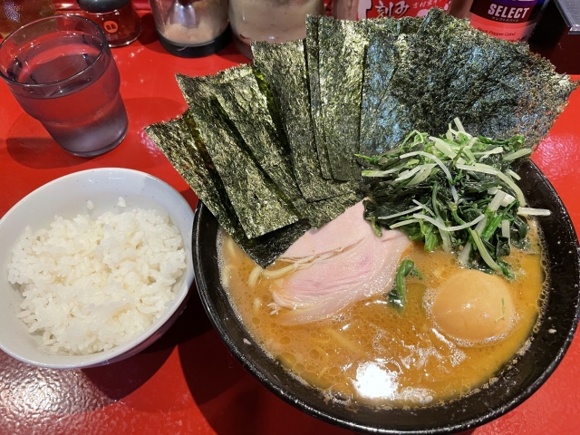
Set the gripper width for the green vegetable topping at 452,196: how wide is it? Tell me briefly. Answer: I'd estimate 9.8 cm.
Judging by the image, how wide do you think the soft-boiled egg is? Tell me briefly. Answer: It measures about 4.2 cm.
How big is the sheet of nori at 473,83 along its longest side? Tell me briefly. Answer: 10.0 cm, roughly.
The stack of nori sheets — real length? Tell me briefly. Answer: It's about 22.2 cm long.
